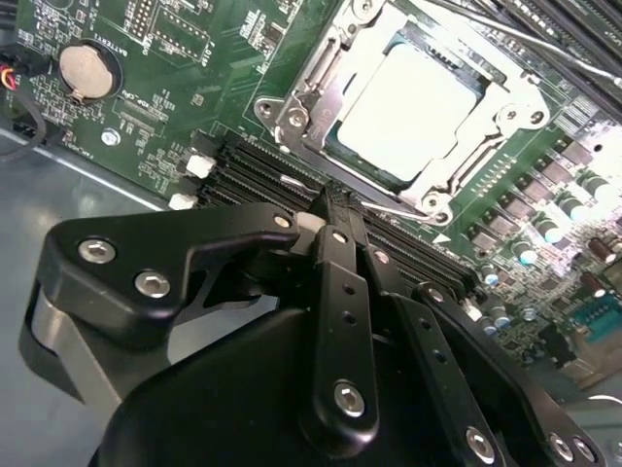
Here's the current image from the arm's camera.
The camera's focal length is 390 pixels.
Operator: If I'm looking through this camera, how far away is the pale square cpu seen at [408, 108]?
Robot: 5.8 in
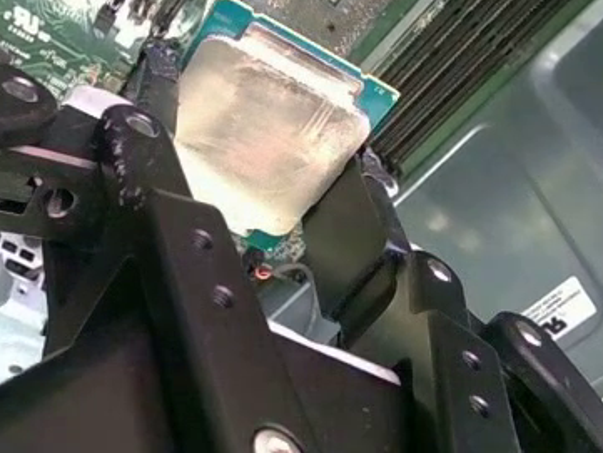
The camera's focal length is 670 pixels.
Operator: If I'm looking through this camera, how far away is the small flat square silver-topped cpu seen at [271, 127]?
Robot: 5.6 in
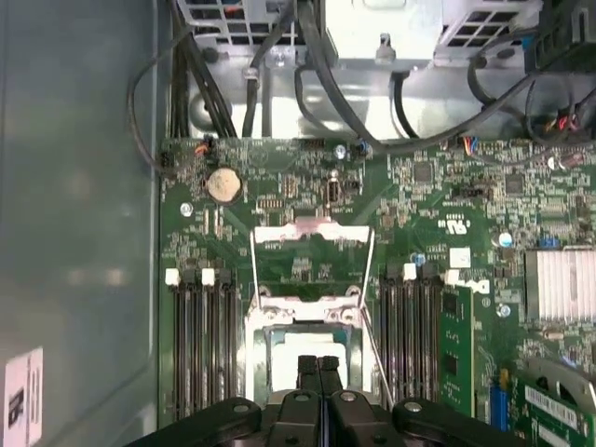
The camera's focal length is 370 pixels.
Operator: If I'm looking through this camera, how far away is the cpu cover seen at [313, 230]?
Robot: 8.8 in
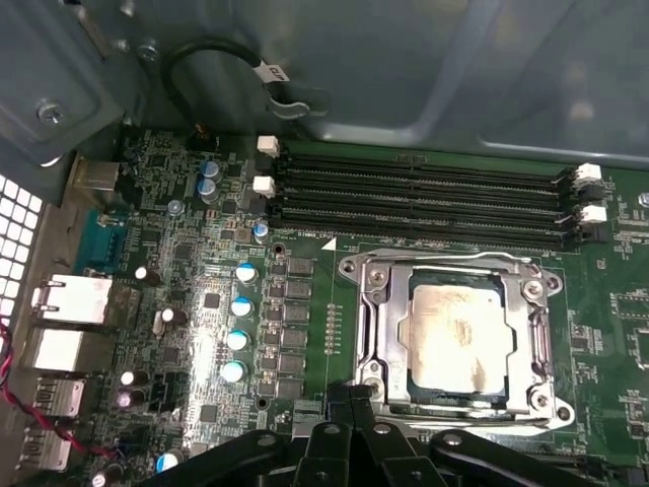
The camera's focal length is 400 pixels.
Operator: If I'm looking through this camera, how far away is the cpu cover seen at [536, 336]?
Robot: 6.8 in
